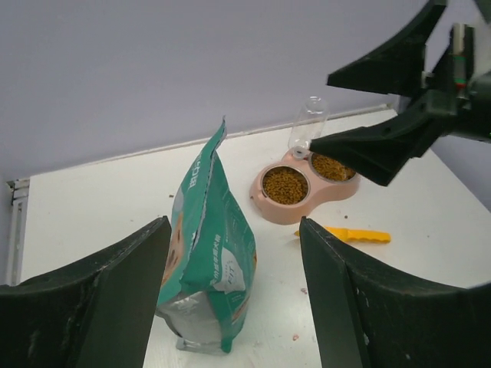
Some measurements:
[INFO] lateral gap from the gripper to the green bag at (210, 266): 3 cm to the left.
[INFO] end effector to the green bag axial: 6 cm.
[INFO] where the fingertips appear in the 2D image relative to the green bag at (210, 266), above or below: Above.
